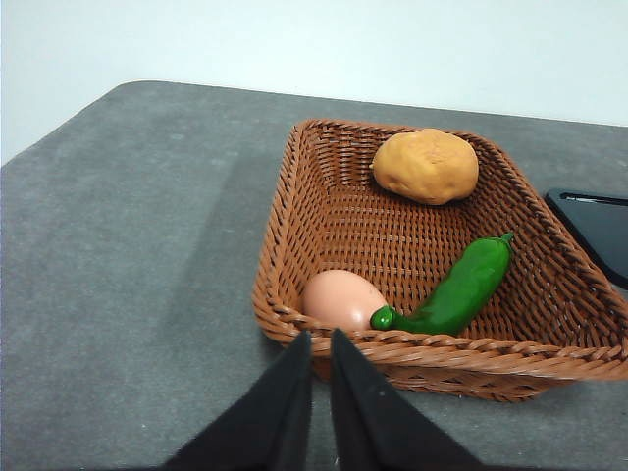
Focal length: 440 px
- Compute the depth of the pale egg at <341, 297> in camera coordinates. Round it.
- 24 cm.
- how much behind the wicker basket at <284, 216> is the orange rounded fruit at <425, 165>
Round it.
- 10 cm.
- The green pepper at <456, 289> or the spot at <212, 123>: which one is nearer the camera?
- The green pepper at <456, 289>.
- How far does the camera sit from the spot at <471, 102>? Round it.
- 74 cm.
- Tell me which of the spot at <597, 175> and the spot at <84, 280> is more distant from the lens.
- The spot at <597, 175>.
